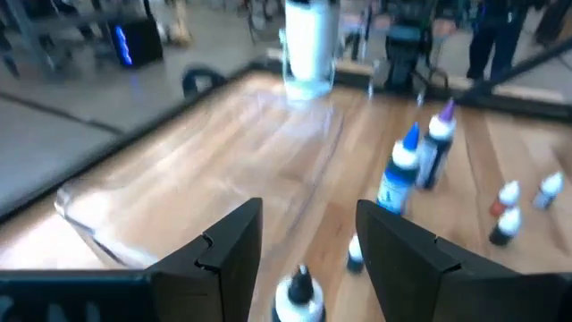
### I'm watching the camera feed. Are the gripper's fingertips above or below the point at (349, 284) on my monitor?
Above.

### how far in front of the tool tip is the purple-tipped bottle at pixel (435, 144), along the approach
24.7 cm.

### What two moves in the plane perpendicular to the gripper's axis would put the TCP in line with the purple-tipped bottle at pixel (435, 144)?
Right: 17.2 cm; down: 4.3 cm.

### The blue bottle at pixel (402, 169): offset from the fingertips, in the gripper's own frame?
Right: 11.1 cm; down: 5.4 cm; forward: 18.9 cm.

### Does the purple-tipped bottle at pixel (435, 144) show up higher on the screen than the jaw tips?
Yes.

